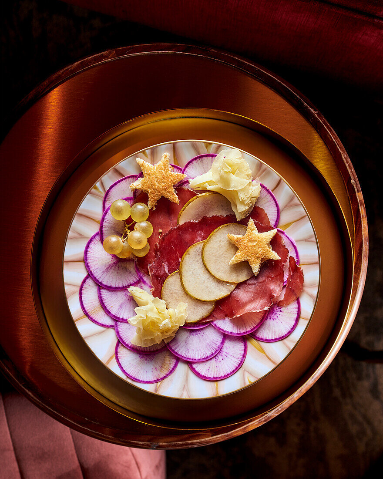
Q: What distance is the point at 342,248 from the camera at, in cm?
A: 44.5
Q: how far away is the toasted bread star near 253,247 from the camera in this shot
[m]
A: 0.415
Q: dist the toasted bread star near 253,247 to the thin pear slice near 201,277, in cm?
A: 5.2
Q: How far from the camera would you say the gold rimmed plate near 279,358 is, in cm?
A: 42.5
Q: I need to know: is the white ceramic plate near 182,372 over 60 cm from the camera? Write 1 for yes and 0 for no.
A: 0
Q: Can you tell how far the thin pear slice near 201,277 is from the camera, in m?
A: 0.424
